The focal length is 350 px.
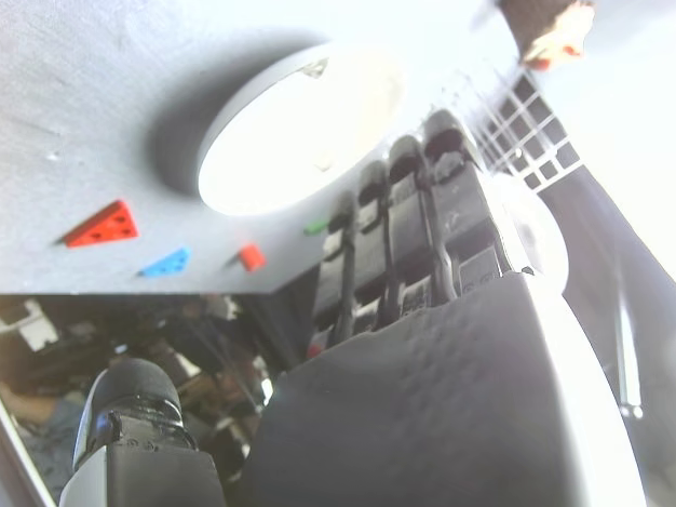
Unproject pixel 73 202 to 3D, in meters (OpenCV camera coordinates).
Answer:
(-0.172, -0.033, 0.243)

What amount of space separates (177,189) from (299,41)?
150 millimetres

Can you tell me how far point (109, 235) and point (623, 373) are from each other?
2.380ft

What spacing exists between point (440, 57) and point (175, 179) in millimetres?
273

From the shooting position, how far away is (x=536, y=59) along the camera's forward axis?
305 mm

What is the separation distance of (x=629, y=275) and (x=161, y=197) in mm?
799

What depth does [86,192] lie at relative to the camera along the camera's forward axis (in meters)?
0.243

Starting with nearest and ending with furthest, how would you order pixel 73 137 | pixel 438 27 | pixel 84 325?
pixel 73 137
pixel 438 27
pixel 84 325

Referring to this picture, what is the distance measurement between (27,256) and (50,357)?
1.365m

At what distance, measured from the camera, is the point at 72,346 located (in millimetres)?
1372

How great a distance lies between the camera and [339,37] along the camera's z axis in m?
0.249

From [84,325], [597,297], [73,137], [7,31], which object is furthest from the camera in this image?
[84,325]

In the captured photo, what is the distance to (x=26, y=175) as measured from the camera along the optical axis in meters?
0.202

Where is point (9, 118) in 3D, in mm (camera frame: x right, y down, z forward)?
(-149, -61, 169)

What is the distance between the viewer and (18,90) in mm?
160

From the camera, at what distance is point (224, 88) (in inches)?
9.09

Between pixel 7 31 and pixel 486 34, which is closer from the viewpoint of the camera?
pixel 7 31

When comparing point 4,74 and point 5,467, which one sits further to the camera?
point 5,467

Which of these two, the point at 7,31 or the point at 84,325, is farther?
the point at 84,325

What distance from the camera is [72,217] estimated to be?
257 mm

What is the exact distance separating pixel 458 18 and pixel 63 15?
0.290 meters

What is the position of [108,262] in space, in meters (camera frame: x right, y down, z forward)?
(-0.211, 0.008, 0.340)

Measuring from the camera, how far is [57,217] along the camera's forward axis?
248 mm
